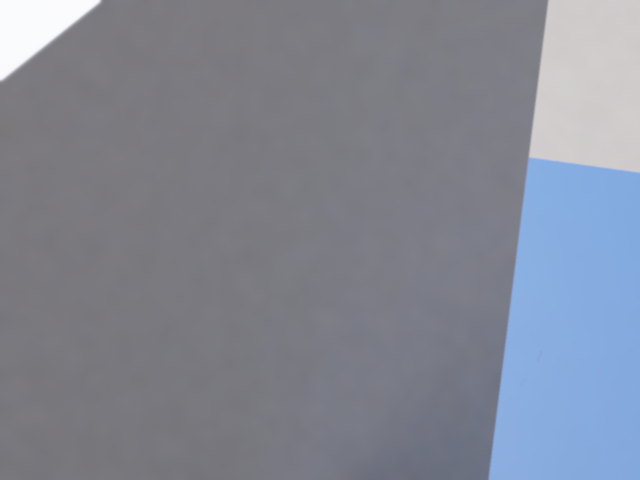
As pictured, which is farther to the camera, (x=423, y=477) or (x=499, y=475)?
(x=499, y=475)

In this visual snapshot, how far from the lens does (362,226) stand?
599 millimetres

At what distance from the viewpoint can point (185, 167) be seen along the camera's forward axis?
505 mm

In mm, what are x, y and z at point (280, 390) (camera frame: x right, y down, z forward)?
(-10, 40, 614)

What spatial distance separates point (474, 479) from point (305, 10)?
1.036 ft

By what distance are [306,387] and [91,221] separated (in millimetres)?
156

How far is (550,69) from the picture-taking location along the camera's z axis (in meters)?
2.232

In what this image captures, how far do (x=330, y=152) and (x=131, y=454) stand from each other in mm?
87

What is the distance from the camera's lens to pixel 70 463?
1.766 ft

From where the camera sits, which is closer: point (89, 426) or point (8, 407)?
point (8, 407)

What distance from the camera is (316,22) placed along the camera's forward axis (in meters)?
0.517

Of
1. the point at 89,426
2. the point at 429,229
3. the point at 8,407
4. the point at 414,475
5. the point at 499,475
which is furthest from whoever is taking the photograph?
the point at 499,475

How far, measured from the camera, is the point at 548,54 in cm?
224.4

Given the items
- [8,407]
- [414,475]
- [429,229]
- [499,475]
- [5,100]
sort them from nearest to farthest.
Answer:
[5,100], [8,407], [429,229], [414,475], [499,475]

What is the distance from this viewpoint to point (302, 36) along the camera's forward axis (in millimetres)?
516

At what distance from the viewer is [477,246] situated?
0.673 meters

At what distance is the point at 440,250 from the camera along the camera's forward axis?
65.2 centimetres

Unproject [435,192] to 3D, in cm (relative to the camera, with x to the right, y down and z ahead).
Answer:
(3.1, -1.3, 62.6)

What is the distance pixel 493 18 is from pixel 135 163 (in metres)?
0.141

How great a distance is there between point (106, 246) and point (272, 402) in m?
0.130

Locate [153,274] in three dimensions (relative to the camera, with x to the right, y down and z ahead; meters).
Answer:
(-0.037, 0.008, 0.520)

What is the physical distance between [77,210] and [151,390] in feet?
0.280

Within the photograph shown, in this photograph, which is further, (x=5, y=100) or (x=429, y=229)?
(x=429, y=229)
